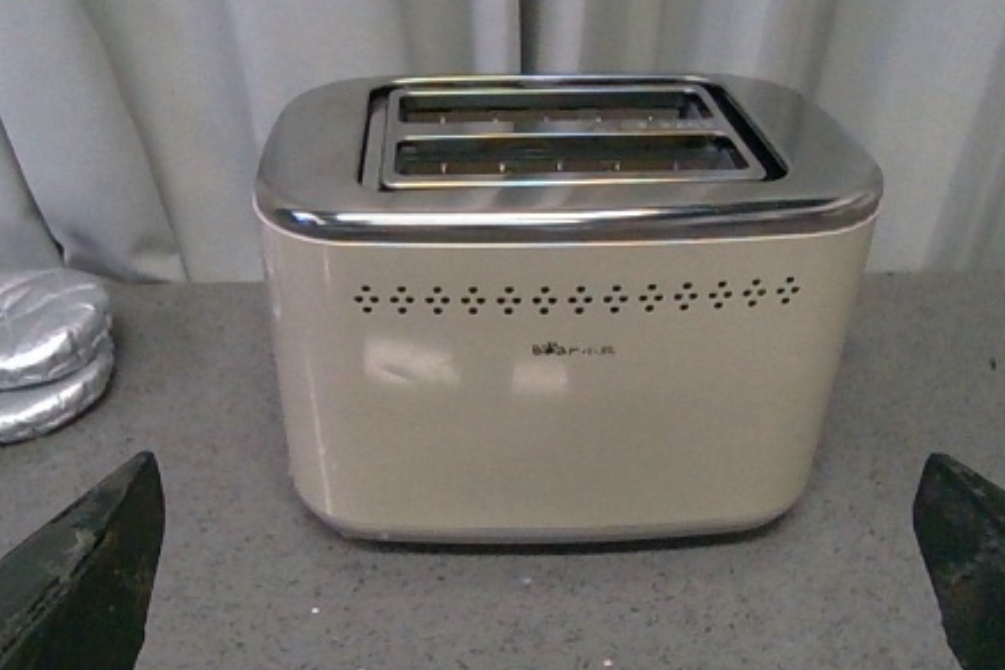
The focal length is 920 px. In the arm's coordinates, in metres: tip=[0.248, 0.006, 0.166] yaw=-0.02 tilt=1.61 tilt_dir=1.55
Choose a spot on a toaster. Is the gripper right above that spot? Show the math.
Toaster: at (565, 294)
Spot straight below the gripper: below the picture
Error right in the picture ≈ 0.033 m
Error up in the picture ≈ 0.223 m
Picture right, in the arm's axes = (cos(yaw), sin(yaw)) = (cos(-0.02), sin(-0.02)) = (1.000, -0.020)
Picture up, in the arm's axes = (-sin(yaw), cos(yaw)) = (0.020, 1.000)
Move = error right · picture right + error up · picture up = 0.033 · (1.000, -0.020) + 0.223 · (0.020, 1.000) = (0.037, 0.222) m
Goal = tip + move = (0.248, 0.006) + (0.037, 0.222) = (0.285, 0.228) m
Distance to move = √(0.037² + 0.222²) = 0.225 m
Lined up (within 0.02 m)? 0.225 ≥ 0.02, so no
